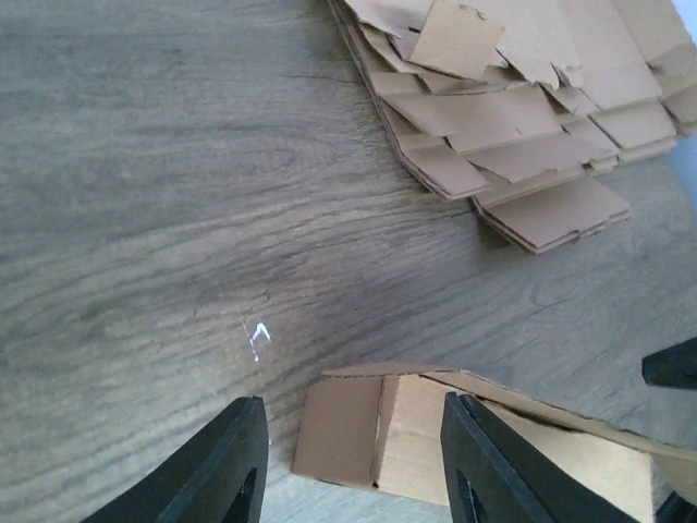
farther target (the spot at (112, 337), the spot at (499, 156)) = the spot at (499, 156)
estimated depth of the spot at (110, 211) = 10 inches
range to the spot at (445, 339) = 13 inches
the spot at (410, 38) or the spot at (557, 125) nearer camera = the spot at (410, 38)
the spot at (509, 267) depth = 15 inches
